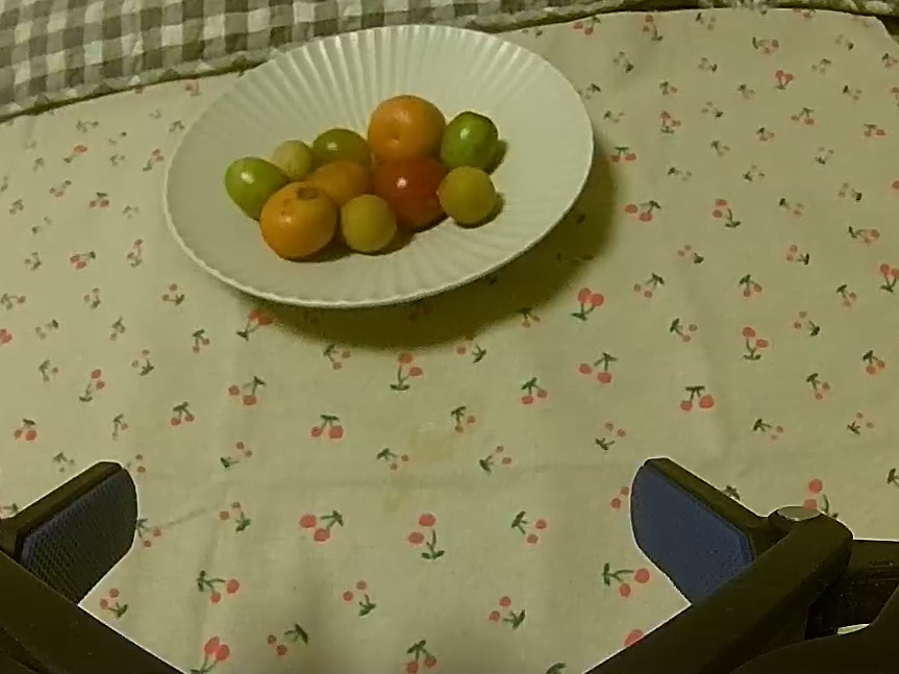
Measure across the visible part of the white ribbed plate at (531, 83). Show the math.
Real size ≈ 21.4 cm
Edges: (162, 209), (592, 126)
Apparent size = √((592 - 162)² + (209 - 126)²) = 438 px
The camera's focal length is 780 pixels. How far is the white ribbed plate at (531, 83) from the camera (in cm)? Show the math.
Distance from the camera = focal length · real size / apparent size = 780 · 21.4 / 438 = 38.1 cm
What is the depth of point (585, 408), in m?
0.306
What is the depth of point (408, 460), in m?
0.305
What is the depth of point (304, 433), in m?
0.322
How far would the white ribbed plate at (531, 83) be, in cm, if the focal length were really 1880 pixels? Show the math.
Distance from the camera = focal length · real size / apparent size = 1880 · 21.4 / 438 = 91.9 cm
